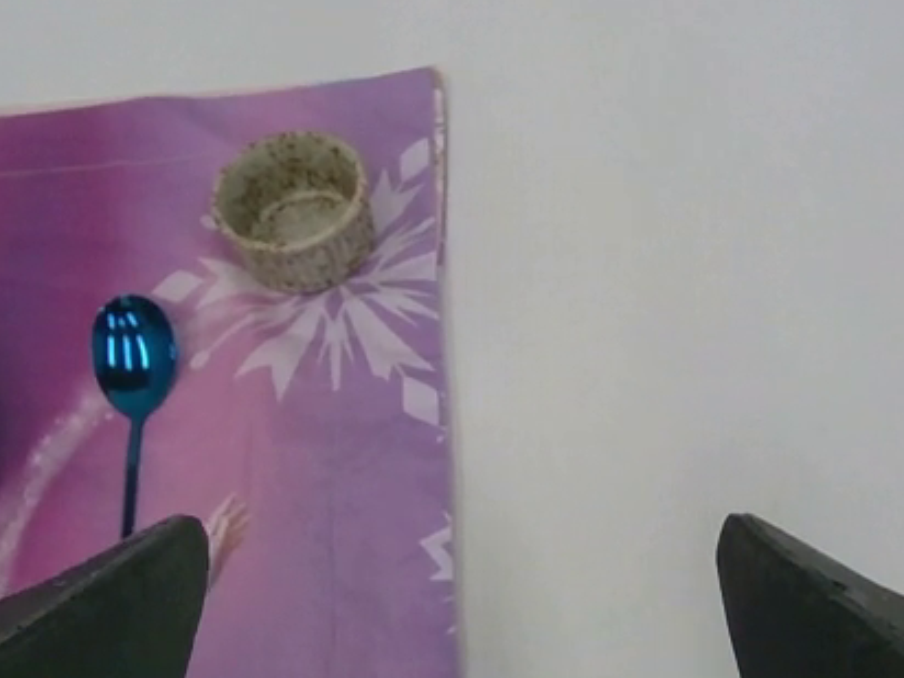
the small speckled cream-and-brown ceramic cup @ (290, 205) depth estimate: 42.8 centimetres
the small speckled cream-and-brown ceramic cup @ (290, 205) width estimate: 7.1 centimetres
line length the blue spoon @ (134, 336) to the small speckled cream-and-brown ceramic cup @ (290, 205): 10.5 centimetres
